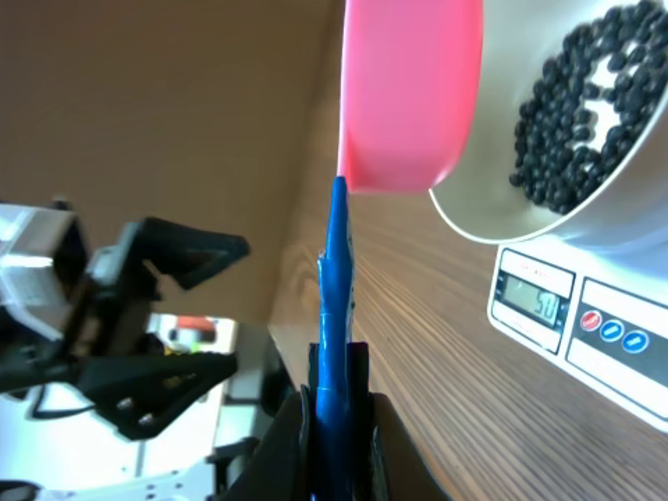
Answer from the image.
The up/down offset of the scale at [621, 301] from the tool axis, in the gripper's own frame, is 5.5 cm down.
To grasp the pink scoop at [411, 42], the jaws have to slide right.
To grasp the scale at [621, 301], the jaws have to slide right.
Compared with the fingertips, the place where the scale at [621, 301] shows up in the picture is higher.
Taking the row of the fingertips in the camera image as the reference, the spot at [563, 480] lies below it.
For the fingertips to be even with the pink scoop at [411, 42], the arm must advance 5.1 cm.
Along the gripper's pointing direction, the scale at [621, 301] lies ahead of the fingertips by 13.8 cm.
